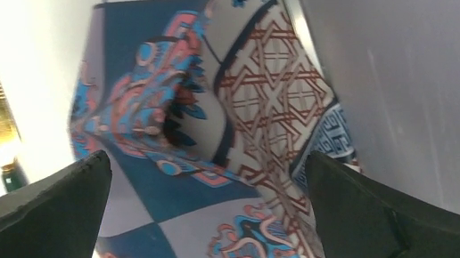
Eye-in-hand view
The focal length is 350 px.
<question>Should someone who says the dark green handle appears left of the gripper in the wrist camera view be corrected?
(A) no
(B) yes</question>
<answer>A</answer>
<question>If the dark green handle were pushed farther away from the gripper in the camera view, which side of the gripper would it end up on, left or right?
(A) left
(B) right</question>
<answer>A</answer>
